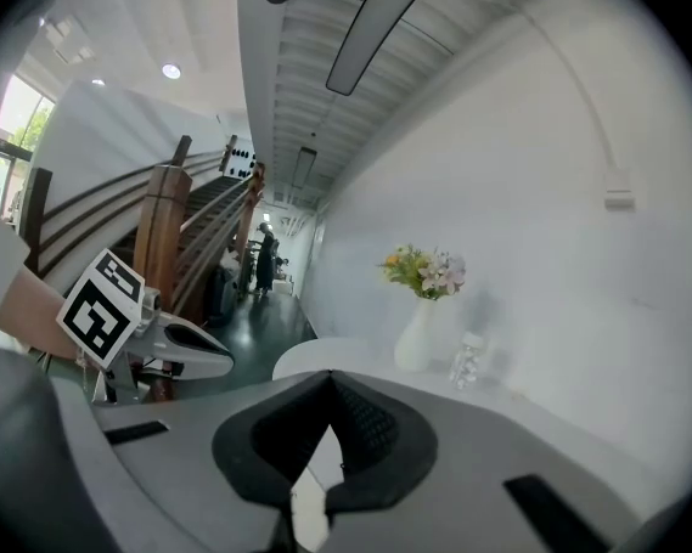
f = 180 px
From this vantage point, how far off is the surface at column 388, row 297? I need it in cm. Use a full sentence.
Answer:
The camera is separated from the surface at column 388, row 297 by 111.1 cm.
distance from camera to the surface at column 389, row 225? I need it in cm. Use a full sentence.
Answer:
The surface at column 389, row 225 appears at a camera distance of 125.2 cm.
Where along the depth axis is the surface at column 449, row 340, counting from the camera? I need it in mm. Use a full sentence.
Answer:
The surface at column 449, row 340 is at a depth of 655 mm.
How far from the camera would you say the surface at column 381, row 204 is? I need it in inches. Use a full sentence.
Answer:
The surface at column 381, row 204 has a depth from the camera of 55.6 in.
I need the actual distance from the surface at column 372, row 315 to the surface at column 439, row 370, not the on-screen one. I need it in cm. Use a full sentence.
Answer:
The estimated distance from the surface at column 439, row 370 to the surface at column 372, row 315 is 75.4 cm.
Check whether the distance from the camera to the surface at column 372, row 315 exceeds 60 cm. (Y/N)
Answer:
Y
